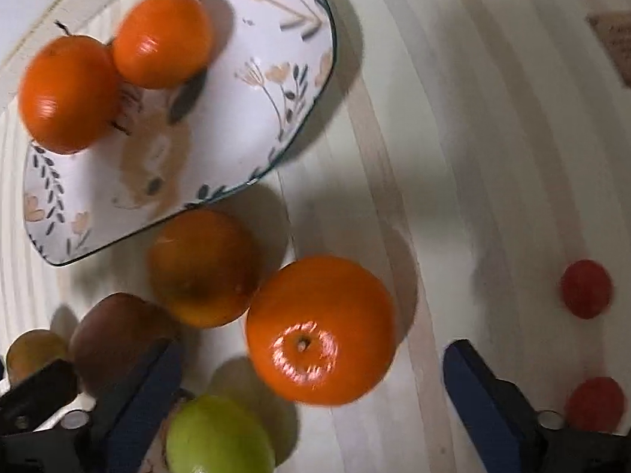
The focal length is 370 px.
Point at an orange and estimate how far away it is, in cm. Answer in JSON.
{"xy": [321, 342], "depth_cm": 13.1}
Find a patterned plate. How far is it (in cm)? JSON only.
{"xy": [182, 148], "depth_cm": 20.7}
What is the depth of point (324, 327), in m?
0.131
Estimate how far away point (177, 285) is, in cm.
14.7
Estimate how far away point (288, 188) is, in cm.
19.0
